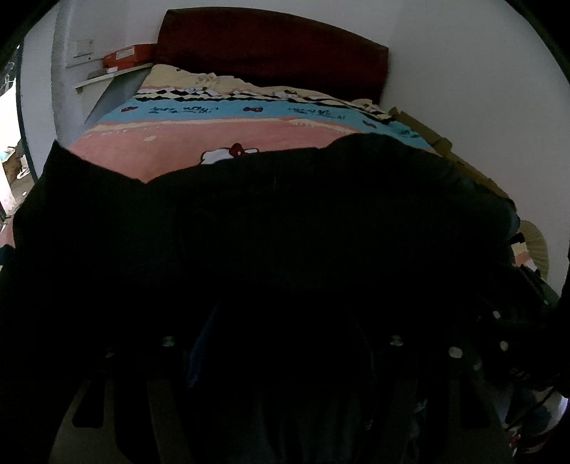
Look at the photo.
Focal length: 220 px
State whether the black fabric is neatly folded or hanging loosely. It is hanging loosely.
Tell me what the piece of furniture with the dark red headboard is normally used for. It is normally used for sleeping or resting on.
Does the camera see the bed at pixel (214, 132) at a greater distance than pixel (385, 78)? Write 1 for yes and 0 for no. 0
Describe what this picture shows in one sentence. A large piece of black fabric is held up in the foreground of a bedroom, in front of a bed with a dark red headboard and a pink, blue and cream patterned cover.
